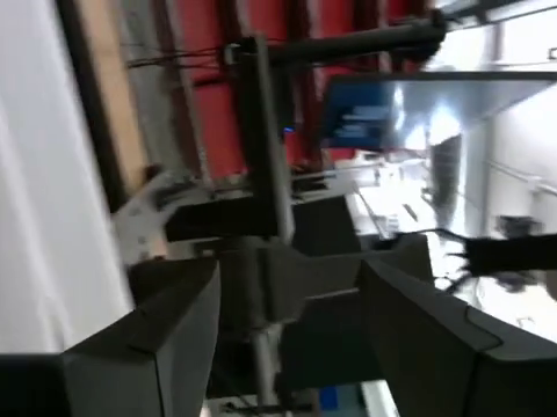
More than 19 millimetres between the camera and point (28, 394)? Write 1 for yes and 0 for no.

1

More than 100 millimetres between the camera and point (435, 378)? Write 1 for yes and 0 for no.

0

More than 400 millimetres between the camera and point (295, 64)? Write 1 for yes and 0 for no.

1

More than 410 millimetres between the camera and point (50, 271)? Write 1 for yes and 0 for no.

0

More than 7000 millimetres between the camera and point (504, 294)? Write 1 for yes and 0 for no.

0

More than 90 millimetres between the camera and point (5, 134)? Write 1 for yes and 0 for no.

1

